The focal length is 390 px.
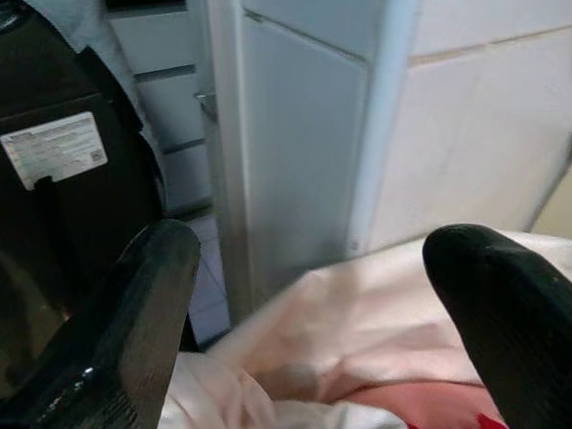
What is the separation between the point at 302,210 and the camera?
0.256m

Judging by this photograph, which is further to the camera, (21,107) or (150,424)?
(21,107)

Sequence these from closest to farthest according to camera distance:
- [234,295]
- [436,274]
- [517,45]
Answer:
[436,274]
[517,45]
[234,295]

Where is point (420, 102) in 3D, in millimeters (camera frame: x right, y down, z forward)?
(61, -51, 176)

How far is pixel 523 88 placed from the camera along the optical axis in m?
0.214

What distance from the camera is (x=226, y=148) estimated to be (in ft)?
0.992

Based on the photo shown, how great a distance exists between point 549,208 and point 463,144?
175 millimetres

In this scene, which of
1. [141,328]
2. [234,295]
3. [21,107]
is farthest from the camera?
[234,295]

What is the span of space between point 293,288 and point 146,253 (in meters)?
0.139

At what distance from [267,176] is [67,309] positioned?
267 mm

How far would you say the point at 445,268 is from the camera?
93 mm

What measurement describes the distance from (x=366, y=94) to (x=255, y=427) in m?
0.159

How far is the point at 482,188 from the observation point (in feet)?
0.841

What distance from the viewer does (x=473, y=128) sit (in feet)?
0.691

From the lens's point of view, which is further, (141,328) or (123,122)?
(123,122)

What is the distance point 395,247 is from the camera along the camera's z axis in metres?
0.227

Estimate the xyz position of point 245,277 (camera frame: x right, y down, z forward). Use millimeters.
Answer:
(-43, 65, 402)

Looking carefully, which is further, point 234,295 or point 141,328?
point 234,295

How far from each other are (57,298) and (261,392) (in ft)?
0.924

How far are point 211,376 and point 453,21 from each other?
0.182 m

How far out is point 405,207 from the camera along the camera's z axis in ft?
0.725

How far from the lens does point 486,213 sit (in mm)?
281

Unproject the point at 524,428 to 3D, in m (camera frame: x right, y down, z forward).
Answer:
(0.043, 0.038, 0.070)
